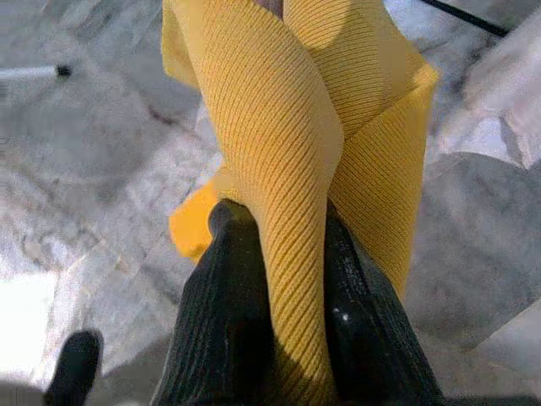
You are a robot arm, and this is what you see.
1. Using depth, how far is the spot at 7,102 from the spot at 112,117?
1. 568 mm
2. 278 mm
2
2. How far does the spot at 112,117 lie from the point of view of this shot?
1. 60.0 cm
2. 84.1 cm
2
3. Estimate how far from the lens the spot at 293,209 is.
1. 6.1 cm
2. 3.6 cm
1
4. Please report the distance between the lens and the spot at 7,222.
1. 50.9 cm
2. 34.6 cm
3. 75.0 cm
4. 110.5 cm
3
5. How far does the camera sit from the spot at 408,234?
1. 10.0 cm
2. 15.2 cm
1
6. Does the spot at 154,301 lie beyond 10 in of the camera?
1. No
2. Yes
2
